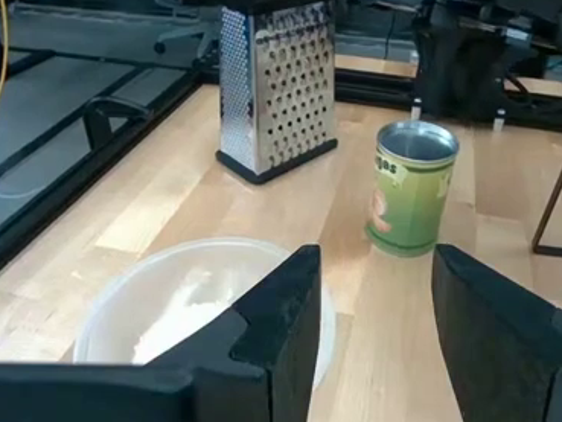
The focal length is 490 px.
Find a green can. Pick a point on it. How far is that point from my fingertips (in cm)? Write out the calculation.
Where the fingertips would meet: pixel (374, 263), depth ≈ 11.0 cm
Green can: pixel (415, 188), depth ≈ 39.3 cm
Forward = object depth - fingertip depth = 39.3 - 11.0 = 28.3 cm
Right of the fingertips ≈ 5.8 cm
Down from the fingertips ≈ -1.1 cm
Total distance = √(forward² + right² + down²) = √(28.3² + 5.8² + (-1.1)²) = 28.9 cm
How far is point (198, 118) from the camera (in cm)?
62.9
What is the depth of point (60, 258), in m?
0.414
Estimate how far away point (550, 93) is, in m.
0.717
